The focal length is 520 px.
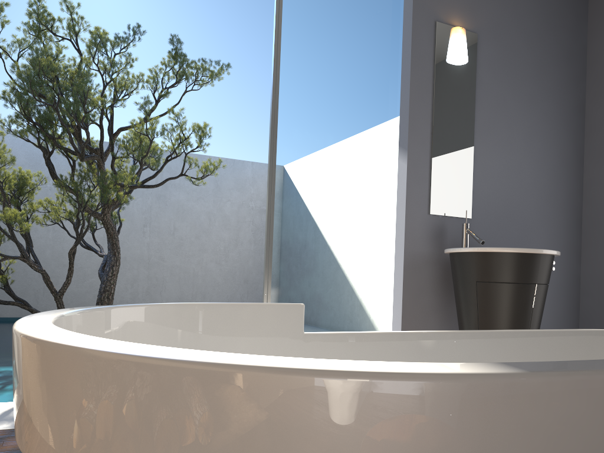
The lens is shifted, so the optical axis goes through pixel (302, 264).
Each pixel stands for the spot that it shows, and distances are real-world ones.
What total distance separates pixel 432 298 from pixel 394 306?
0.26 metres

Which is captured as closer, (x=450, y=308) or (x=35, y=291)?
(x=450, y=308)

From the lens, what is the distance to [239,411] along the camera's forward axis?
41cm

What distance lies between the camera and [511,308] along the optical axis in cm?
287

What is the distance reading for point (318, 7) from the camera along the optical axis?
3.19m

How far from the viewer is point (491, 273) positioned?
113 inches

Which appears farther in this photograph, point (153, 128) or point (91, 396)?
point (153, 128)

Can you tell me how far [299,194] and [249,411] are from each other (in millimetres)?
2775

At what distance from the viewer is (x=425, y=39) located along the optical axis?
11.1 feet

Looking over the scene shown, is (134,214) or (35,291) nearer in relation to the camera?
(35,291)

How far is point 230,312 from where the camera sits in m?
1.19

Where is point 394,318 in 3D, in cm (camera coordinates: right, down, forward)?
(60, 35, 338)

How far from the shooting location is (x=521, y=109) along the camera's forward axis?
3.76 metres

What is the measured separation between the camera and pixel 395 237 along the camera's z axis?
3.41 metres

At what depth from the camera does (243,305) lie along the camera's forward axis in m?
1.21

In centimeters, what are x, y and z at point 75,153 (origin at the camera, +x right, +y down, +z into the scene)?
(-206, -101, 475)

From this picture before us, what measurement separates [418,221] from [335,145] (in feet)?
2.36

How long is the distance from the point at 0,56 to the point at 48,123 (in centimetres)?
73

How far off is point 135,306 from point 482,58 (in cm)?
338

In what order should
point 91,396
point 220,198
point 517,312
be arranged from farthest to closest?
point 220,198, point 517,312, point 91,396

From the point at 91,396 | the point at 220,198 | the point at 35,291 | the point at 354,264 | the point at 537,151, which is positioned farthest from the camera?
the point at 220,198

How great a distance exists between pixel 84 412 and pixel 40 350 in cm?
9

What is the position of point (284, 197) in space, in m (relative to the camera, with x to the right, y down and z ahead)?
(-0.10, -0.40, 3.09)
